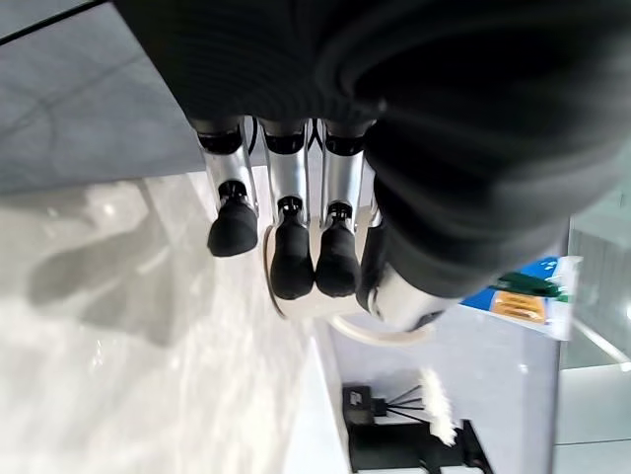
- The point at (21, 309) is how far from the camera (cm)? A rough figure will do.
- Close to 7 cm.
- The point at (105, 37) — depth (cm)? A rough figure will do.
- I'd estimate 11 cm.
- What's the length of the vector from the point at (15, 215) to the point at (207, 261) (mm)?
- That's roughly 77 mm.
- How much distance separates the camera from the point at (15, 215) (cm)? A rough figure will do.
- 8 cm, roughly.
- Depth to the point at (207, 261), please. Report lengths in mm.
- Somewhere near 155 mm.
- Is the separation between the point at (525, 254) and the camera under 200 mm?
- Yep
